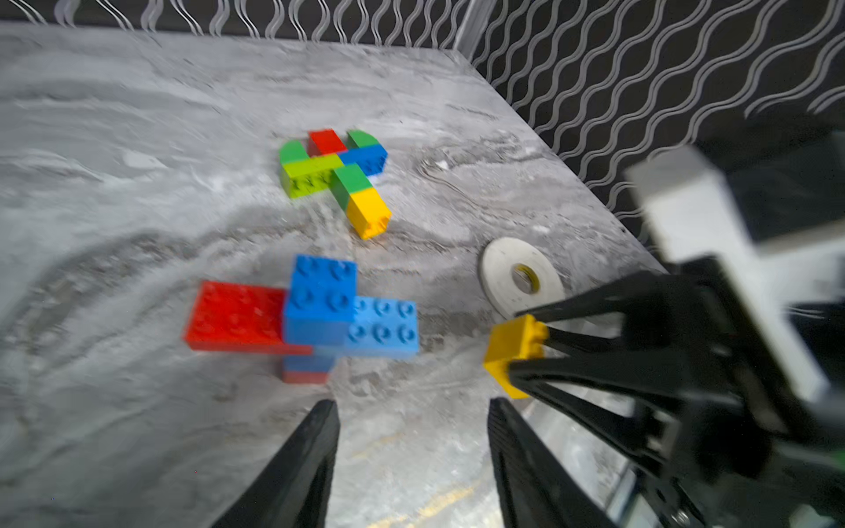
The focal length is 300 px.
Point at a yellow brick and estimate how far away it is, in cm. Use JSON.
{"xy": [368, 213], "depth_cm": 31.6}
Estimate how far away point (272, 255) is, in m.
0.29
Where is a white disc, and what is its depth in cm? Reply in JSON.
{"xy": [512, 257], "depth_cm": 39.1}
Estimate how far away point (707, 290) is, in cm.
14.9
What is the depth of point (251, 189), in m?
0.32
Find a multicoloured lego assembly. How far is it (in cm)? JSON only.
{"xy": [315, 323], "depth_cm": 14.2}
